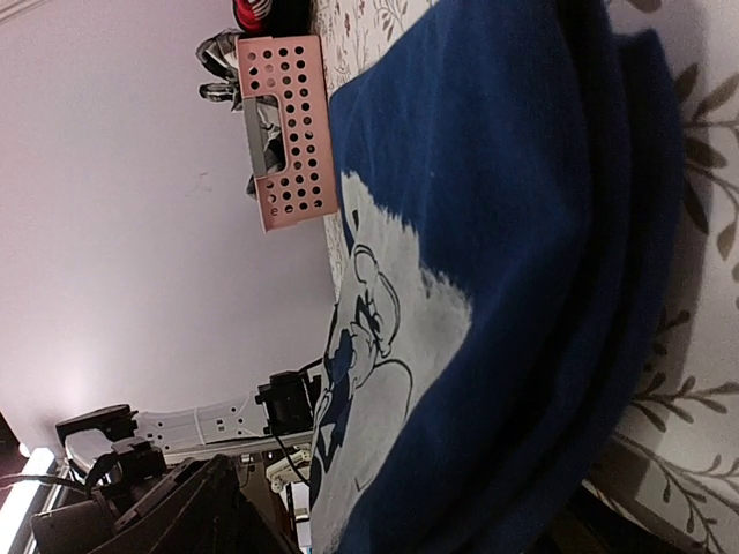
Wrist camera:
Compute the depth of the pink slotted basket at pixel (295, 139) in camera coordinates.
~14.7 in
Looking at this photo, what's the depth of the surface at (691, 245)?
~1.7 in
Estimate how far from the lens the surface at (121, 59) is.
~21.1 in
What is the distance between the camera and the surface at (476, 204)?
~2.9 in
